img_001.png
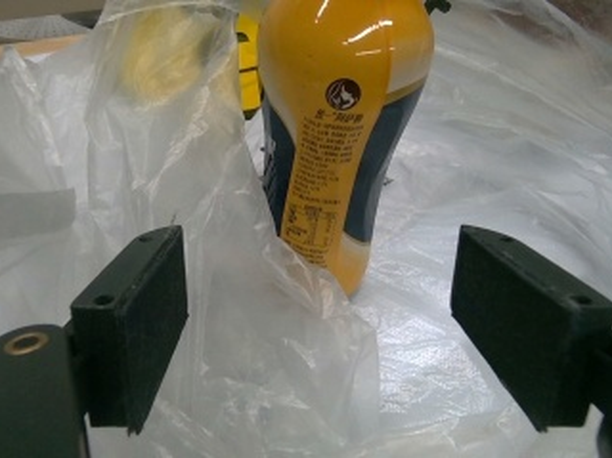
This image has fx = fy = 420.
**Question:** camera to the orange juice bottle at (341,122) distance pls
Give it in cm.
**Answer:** approx. 13.0 centimetres

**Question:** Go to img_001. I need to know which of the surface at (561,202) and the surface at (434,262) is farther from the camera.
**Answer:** the surface at (561,202)

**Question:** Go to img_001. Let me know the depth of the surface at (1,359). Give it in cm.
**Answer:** approx. 5.8 centimetres

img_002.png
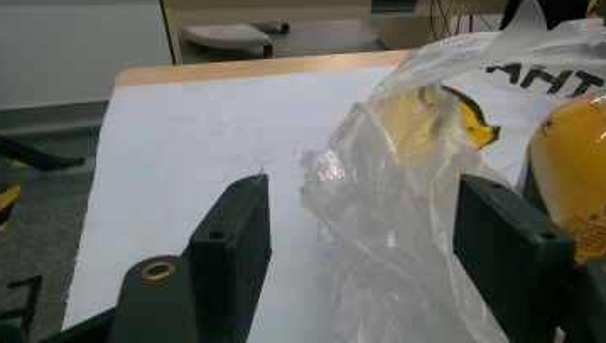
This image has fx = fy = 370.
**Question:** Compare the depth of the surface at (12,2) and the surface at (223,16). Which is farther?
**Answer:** the surface at (223,16)

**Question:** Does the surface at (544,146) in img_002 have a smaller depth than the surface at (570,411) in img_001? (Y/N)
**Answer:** N

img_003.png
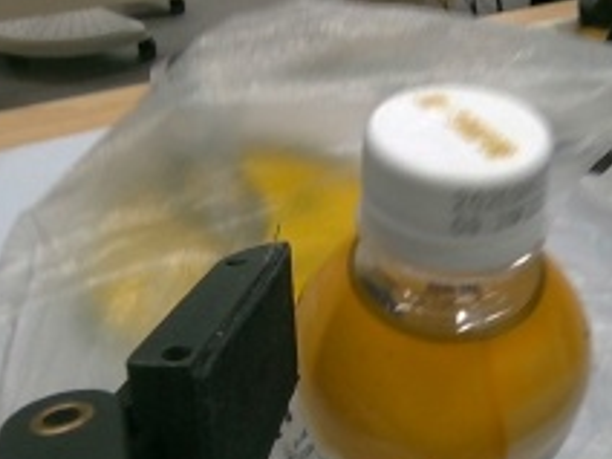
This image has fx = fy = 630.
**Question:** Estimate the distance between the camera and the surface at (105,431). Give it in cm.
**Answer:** approx. 6.9 centimetres

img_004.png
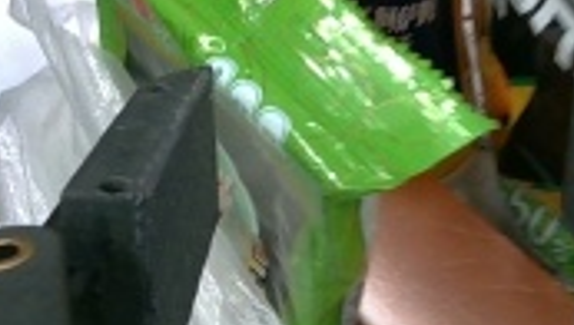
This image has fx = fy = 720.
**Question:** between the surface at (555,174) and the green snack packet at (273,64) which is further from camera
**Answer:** the surface at (555,174)

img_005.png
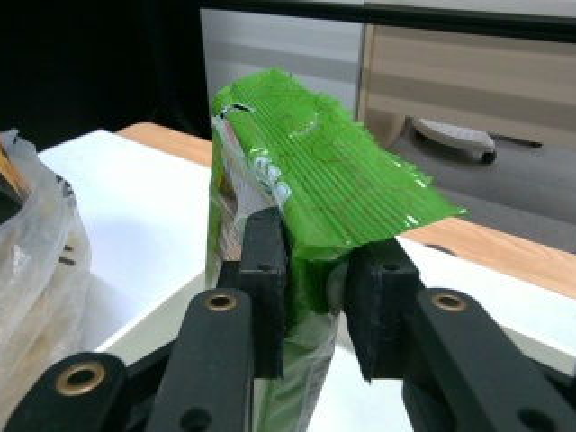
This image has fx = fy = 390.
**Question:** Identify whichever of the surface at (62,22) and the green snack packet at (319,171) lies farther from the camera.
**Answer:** the surface at (62,22)

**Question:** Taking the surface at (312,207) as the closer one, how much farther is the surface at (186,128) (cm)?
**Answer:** approx. 149.8 centimetres

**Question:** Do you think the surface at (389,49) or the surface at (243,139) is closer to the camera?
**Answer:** the surface at (243,139)

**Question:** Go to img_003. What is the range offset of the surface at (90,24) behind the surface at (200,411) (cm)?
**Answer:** approx. 173.0 centimetres

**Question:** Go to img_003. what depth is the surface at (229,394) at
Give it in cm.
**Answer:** approx. 7.8 centimetres

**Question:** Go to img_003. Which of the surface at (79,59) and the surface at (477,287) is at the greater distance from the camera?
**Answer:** the surface at (79,59)

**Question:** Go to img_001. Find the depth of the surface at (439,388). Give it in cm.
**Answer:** approx. 18.2 centimetres

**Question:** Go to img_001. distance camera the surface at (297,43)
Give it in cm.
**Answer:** approx. 12.3 centimetres

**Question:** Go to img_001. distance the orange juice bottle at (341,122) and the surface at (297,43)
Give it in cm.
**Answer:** approx. 2.7 centimetres

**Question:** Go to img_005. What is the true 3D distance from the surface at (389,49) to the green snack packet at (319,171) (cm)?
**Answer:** approx. 136.6 centimetres

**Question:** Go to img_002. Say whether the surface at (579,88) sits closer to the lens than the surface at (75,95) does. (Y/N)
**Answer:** Y

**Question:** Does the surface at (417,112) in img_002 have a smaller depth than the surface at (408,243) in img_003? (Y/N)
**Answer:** N

